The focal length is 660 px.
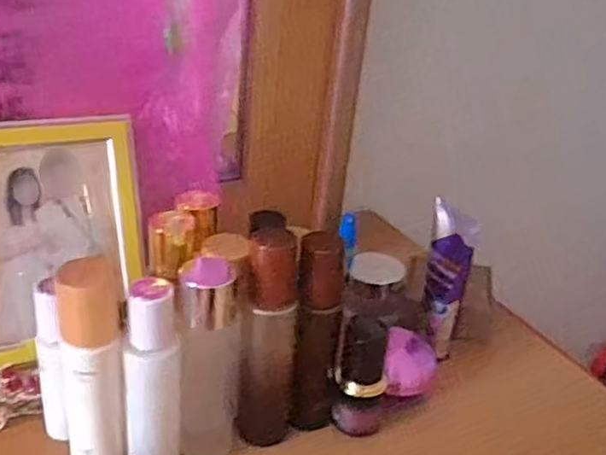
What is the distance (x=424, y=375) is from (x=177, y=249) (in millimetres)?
266

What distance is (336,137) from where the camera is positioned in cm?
71.4

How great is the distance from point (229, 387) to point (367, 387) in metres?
0.12

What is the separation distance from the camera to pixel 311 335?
538 mm

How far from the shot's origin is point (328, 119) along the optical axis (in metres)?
0.72

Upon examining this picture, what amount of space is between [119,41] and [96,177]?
0.12 m

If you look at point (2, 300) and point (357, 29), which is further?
point (357, 29)

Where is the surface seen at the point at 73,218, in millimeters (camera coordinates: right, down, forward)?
(-211, -8, 605)

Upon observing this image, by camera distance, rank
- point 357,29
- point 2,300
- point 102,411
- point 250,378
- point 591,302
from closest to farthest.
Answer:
point 102,411 → point 250,378 → point 2,300 → point 357,29 → point 591,302

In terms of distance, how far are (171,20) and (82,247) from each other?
22.3 cm

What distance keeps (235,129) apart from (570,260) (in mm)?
1160

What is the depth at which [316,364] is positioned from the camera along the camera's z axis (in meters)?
0.55

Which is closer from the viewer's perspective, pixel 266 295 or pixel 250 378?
pixel 266 295

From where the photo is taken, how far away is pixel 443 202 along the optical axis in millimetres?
624

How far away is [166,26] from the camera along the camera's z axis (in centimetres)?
59.9

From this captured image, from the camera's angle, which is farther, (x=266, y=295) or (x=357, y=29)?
(x=357, y=29)

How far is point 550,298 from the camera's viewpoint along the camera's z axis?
1655mm

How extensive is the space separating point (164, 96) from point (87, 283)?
0.811 ft

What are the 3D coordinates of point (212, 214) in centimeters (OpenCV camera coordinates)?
(-7.3, -1.0, 53.2)

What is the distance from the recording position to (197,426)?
1.719 feet

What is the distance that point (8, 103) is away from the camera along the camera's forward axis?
56.9 centimetres

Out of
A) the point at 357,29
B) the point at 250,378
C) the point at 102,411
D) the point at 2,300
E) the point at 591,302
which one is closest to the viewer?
the point at 102,411

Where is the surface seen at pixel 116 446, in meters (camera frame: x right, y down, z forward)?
(-0.140, 0.165, 0.496)
